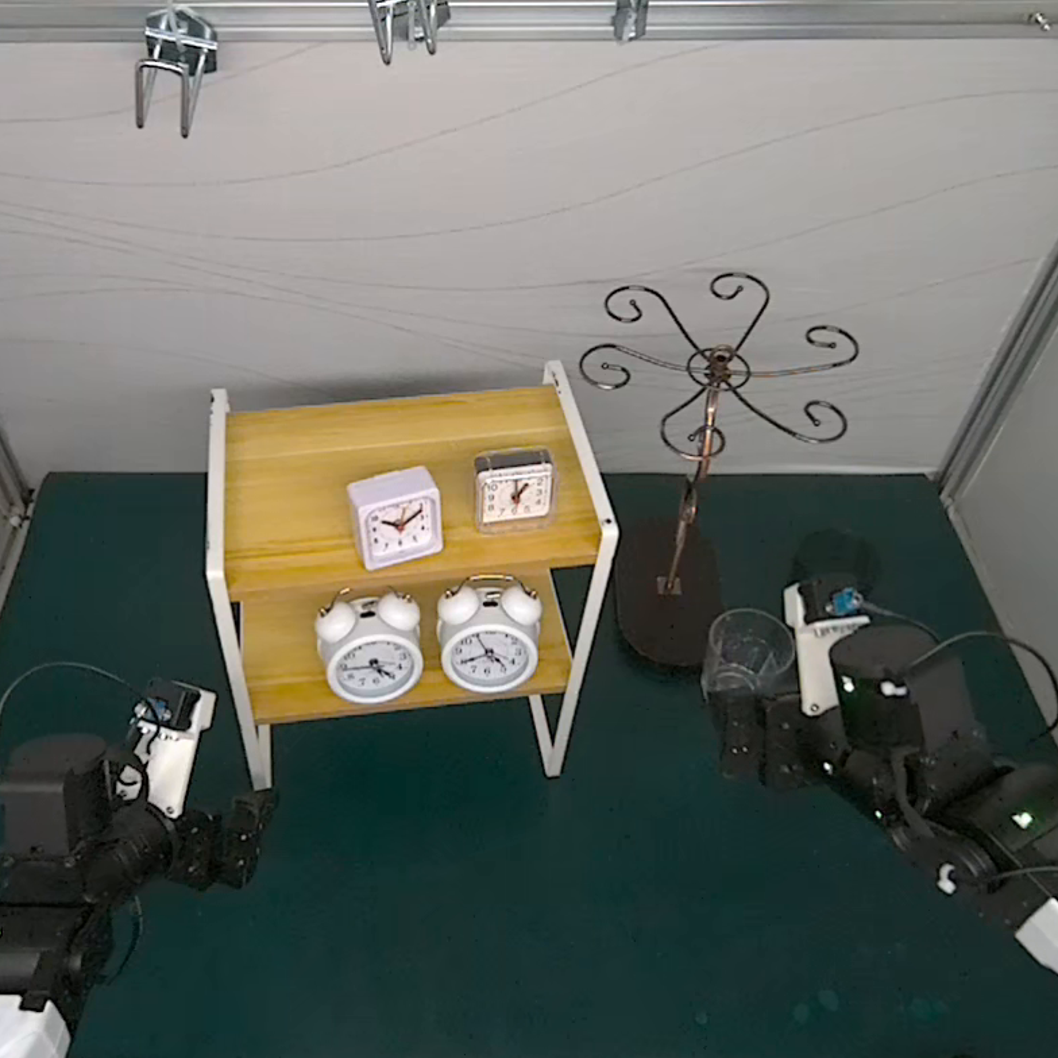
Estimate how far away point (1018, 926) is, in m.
0.52
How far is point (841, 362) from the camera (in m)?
0.88
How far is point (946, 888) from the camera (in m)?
0.53
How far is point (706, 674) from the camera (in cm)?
104.2
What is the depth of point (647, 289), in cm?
93.8
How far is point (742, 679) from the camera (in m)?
1.05
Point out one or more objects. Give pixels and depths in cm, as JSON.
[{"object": "copper wire cup stand", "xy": [668, 568], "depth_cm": 109.2}]
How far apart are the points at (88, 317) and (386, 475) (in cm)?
55.1
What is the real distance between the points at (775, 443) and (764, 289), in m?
0.20
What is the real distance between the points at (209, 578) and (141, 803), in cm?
16.8
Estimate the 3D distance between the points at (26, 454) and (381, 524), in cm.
71.6
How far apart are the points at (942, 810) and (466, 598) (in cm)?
37.3
